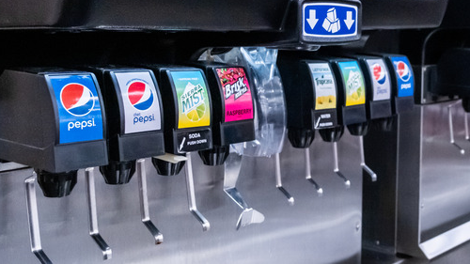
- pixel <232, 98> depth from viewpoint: 4.0 ft.
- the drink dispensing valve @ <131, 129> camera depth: 3.7 ft.
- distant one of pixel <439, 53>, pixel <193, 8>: Pixel <439, 53>.
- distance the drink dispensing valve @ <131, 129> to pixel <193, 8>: 0.5 ft.
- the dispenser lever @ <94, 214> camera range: 4.1 ft.
